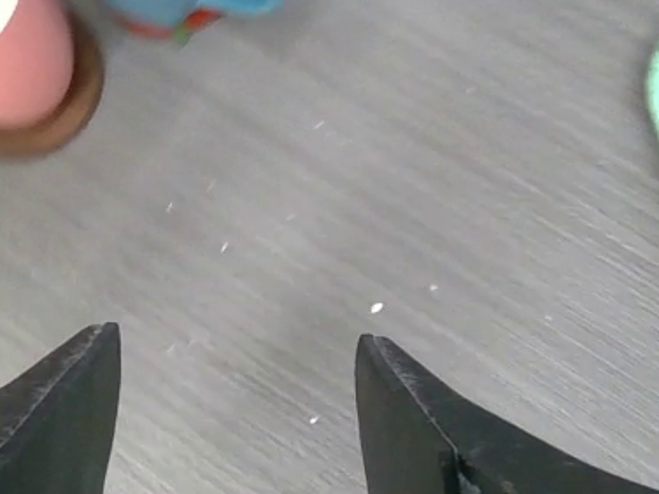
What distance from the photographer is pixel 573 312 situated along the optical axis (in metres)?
0.377

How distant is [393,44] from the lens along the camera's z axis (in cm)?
39.5

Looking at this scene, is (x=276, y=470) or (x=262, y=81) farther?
(x=262, y=81)

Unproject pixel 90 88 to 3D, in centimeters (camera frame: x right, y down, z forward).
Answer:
(-12.3, -8.1, 37.9)

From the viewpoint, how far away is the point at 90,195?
0.377 meters

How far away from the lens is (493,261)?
379mm

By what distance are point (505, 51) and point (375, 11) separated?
0.069 m

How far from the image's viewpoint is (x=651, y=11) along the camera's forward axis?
403mm

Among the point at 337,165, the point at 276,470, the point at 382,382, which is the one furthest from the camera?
the point at 337,165

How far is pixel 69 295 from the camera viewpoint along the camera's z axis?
0.369 metres

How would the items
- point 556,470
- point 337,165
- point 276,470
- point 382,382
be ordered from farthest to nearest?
point 337,165 → point 276,470 → point 382,382 → point 556,470

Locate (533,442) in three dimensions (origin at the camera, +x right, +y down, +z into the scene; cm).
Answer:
(2.4, 2.3, 9.3)

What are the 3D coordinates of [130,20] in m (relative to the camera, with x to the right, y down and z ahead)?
(-0.099, -0.113, 0.369)

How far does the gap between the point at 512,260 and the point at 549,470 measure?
0.304 meters

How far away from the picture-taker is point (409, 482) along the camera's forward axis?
10.5 cm

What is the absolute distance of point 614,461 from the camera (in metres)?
0.367

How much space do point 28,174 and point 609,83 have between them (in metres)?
0.297

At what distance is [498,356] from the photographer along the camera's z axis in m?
0.372

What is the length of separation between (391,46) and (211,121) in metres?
0.100

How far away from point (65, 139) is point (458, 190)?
199 millimetres

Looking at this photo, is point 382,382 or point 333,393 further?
point 333,393

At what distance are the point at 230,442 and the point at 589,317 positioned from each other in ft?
0.598

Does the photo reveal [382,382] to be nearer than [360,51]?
Yes
